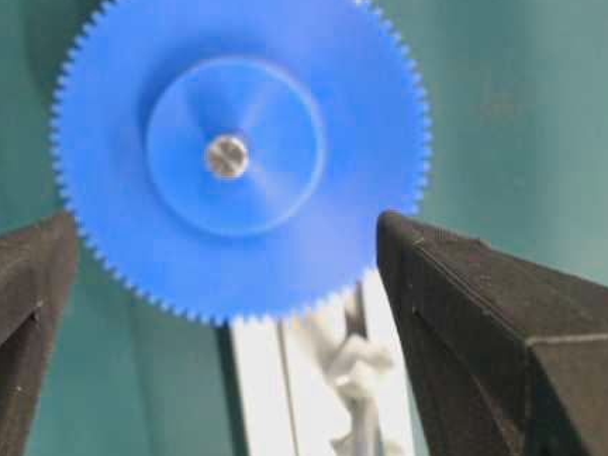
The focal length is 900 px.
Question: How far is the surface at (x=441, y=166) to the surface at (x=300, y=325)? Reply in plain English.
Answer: It's about 78 millimeters.

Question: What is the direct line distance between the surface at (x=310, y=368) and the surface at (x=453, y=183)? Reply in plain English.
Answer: It's about 86 millimeters.

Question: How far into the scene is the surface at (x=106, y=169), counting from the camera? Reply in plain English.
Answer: The camera is 291 millimeters from the surface at (x=106, y=169).

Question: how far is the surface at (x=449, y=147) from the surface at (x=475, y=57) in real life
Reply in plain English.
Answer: roughly 34 millimeters

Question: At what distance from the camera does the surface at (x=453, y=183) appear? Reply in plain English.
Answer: I'd say 336 millimeters.

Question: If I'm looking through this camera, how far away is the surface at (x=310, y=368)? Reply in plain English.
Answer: Maybe 330 millimeters.

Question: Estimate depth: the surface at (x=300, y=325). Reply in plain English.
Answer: Estimated at 326 millimeters.

